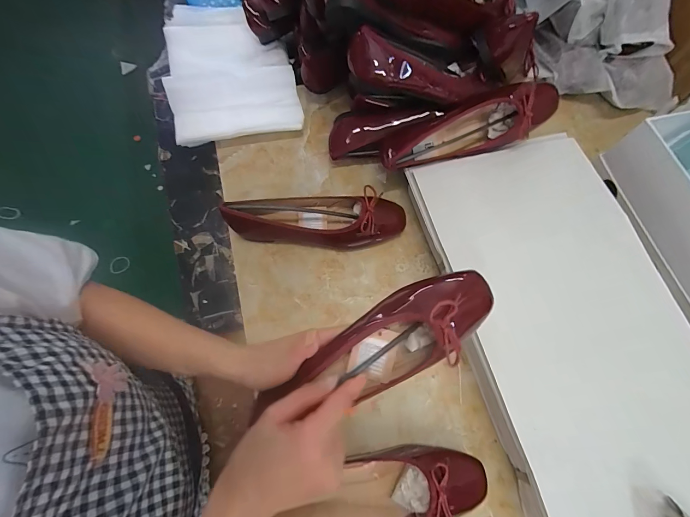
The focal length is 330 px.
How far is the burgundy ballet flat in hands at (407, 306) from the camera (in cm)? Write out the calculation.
Opposite edges: (257, 396), (494, 300)
Real size: about 24.1 cm
Apparent size = sqrt((494 - 257)^2 + (396 - 300)^2) = 256 px
Distance from the camera = focal length * real size / apparent size = 330 * 24.1 / 256 = 31.1 cm
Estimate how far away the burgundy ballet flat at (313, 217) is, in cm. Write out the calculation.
Opposite edges: (233, 230), (404, 210)
Real size: about 24.9 cm
Apparent size = sqrt((404 - 233)^2 + (230 - 210)^2) = 172 px
Distance from the camera = focal length * real size / apparent size = 330 * 24.9 / 172 = 47.8 cm
